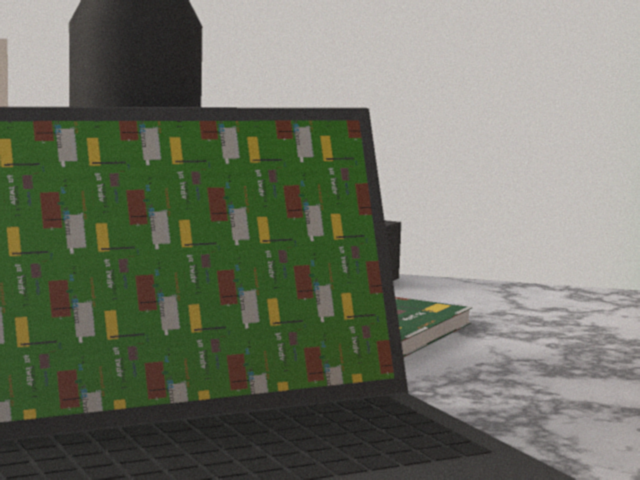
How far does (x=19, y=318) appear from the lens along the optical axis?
2.200 ft

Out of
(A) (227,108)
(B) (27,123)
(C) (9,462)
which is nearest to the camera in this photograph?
(C) (9,462)

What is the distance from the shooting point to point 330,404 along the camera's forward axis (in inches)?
28.83

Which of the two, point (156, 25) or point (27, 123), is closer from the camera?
point (27, 123)

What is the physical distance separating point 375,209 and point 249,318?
114 millimetres

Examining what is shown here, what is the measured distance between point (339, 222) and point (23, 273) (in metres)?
0.200

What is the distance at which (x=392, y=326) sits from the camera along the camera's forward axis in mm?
772

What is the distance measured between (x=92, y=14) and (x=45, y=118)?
0.115m

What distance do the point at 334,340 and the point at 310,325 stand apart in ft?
0.059

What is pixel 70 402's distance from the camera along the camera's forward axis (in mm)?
674

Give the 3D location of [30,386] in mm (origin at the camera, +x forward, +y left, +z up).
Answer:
(666, 156, -79)

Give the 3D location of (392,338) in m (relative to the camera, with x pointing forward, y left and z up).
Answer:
(0.770, -0.045, -0.061)

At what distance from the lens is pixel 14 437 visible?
0.658 meters

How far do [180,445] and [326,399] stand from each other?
12.0 centimetres

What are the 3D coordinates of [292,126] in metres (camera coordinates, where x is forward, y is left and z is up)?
(0.768, 0.017, 0.071)

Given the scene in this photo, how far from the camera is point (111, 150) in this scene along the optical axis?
71.2 cm

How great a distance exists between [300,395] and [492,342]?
0.261 m

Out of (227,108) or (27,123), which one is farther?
(227,108)

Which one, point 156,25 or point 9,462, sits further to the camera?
point 156,25

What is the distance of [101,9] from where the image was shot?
0.784m

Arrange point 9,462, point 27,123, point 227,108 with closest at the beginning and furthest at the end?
point 9,462 → point 27,123 → point 227,108

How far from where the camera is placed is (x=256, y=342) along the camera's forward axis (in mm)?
729

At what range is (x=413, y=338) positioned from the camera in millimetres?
916
